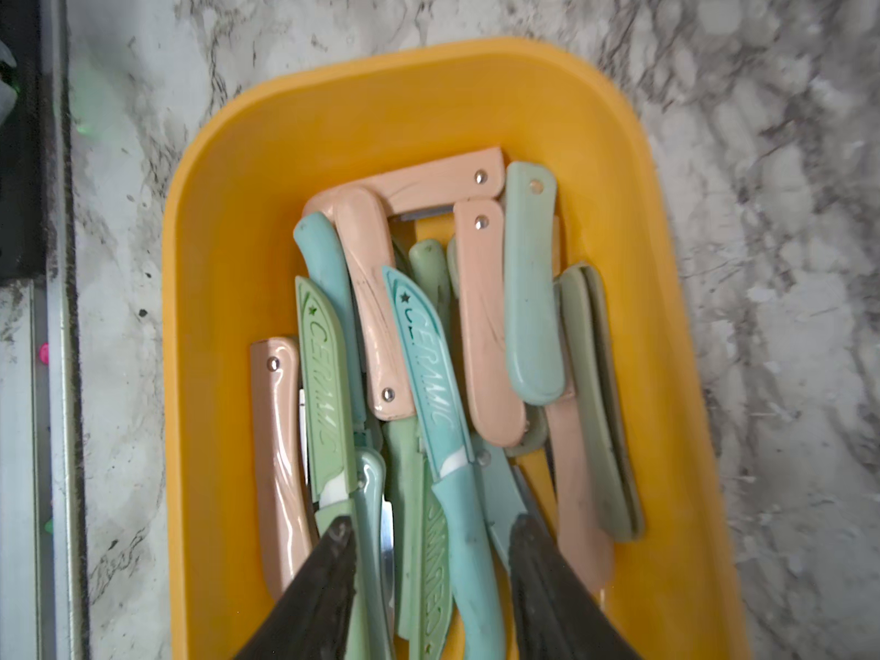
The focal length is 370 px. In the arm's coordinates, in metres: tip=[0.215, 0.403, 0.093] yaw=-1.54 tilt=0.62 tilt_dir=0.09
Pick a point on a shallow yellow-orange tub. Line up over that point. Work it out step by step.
Shallow yellow-orange tub: at (326, 127)
Spot straight below the gripper: (430, 484)
Gap right in the image: about -0.041 m
Gap up in the image: about 0.130 m
Image right, in the arm's axes = (cos(yaw), sin(yaw)) = (cos(-1.54), sin(-1.54)) = (0.031, -1.000)
Image up, in the arm's axes = (-sin(yaw), cos(yaw)) = (1.000, 0.031)
Move = gap right * image right + gap up * image up = -0.041 * (0.031, -1.000) + 0.130 * (1.000, 0.031) = (0.129, 0.045) m
Goal = tip + move = (0.215, 0.403) + (0.129, 0.045) = (0.344, 0.448) m
Distance to move = sqrt(0.129^2 + 0.045^2) = 0.137 m
Already lined up (within 0.02 m)? 0.137 >= 0.02, so no
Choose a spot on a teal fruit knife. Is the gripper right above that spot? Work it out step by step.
Teal fruit knife: at (436, 397)
Spot straight below the gripper: (430, 484)
Gap right in the image: about 0.003 m
Gap up in the image: about 0.033 m
Image right, in the arm's axes = (cos(yaw), sin(yaw)) = (cos(-1.54), sin(-1.54)) = (0.031, -1.000)
Image up, in the arm's axes = (-sin(yaw), cos(yaw)) = (1.000, 0.031)
Move = gap right * image right + gap up * image up = 0.003 * (0.031, -1.000) + 0.033 * (1.000, 0.031) = (0.033, -0.002) m
Goal = tip + move = (0.215, 0.403) + (0.033, -0.002) = (0.248, 0.401) m
Distance to move = sqrt(0.033^2 + (-0.002)^2) = 0.033 m
Lined up (within 0.02 m)? 0.033 >= 0.02, so no
